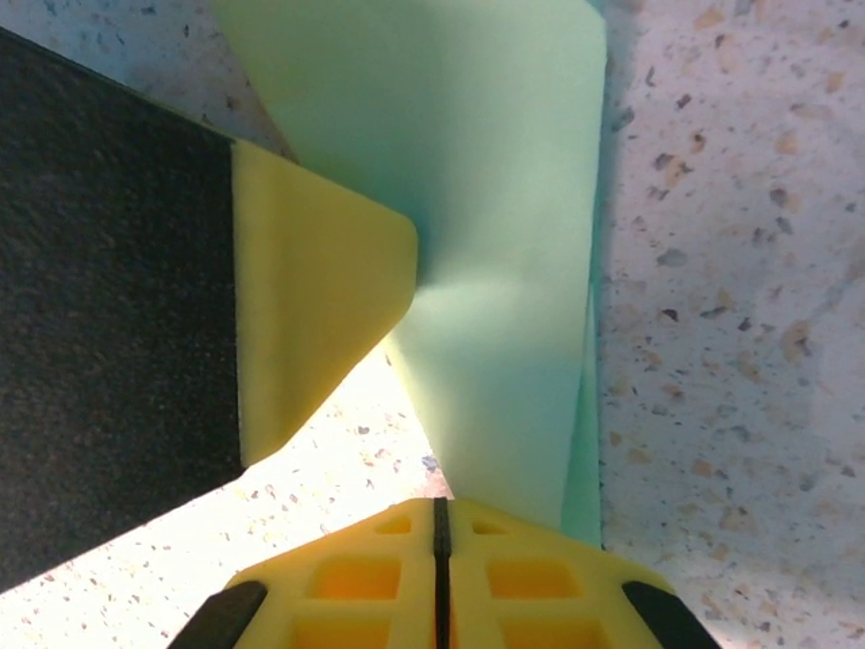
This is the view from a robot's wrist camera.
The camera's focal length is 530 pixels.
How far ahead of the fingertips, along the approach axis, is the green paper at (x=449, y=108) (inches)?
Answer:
0.8
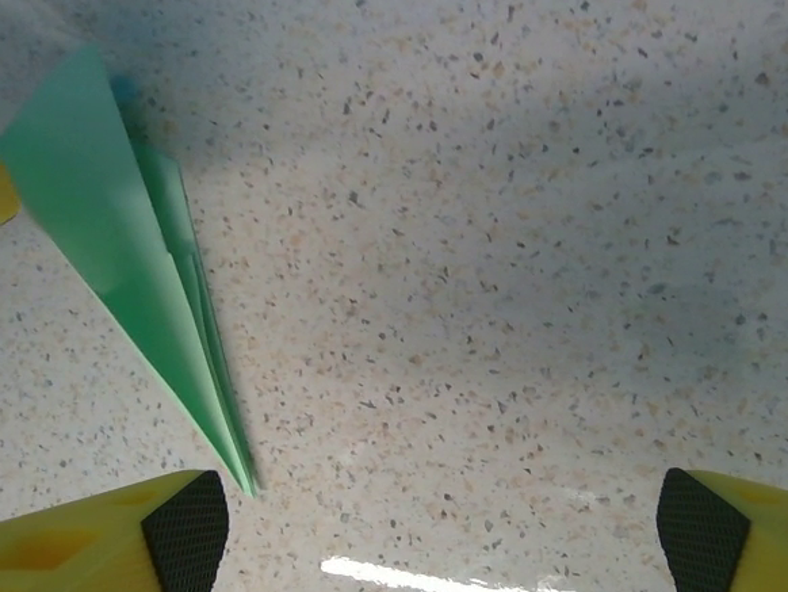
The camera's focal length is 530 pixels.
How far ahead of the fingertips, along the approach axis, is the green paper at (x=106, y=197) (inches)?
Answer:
5.6
